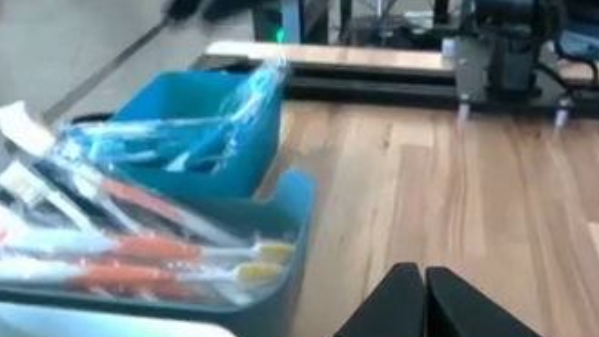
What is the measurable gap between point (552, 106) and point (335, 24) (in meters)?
2.11

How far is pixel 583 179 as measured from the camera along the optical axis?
0.53 m

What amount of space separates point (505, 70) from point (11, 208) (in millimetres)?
495

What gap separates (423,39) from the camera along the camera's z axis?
8.175 feet

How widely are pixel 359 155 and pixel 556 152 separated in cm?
20.0

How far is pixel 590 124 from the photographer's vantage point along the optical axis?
0.62m

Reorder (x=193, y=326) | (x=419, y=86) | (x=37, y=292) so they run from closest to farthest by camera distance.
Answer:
(x=193, y=326), (x=37, y=292), (x=419, y=86)

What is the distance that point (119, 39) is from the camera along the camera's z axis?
348.2 centimetres

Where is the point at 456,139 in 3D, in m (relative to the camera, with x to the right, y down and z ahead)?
(0.164, -0.030, 0.606)

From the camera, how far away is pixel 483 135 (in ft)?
2.01

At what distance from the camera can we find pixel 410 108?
67.4cm

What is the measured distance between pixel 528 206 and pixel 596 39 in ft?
5.14

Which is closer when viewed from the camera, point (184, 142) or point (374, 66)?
point (184, 142)

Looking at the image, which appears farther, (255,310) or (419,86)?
(419,86)

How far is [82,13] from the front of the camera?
3879 millimetres

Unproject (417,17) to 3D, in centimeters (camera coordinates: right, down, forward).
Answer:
(58.9, -74.5, 290.6)

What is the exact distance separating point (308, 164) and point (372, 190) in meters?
0.07

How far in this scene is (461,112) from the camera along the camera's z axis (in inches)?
25.35

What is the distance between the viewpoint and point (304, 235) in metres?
0.37

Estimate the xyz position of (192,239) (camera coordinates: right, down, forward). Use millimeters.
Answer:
(-70, 48, 400)

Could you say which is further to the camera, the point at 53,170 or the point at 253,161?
the point at 253,161

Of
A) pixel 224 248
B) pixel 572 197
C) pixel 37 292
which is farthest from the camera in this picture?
pixel 572 197

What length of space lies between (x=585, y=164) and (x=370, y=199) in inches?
8.72
